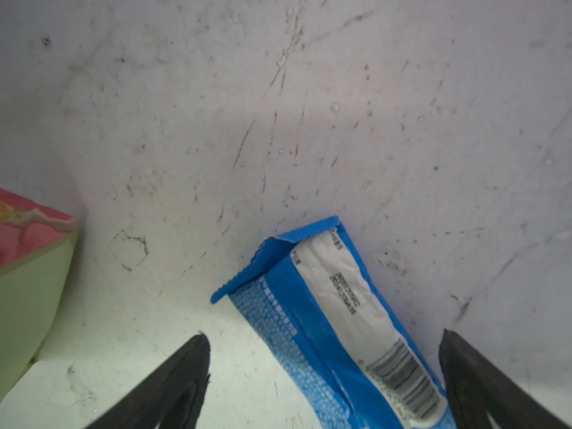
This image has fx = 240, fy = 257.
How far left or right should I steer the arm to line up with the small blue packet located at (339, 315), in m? 0.008 to the right
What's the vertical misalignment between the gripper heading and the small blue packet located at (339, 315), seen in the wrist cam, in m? 0.010 up
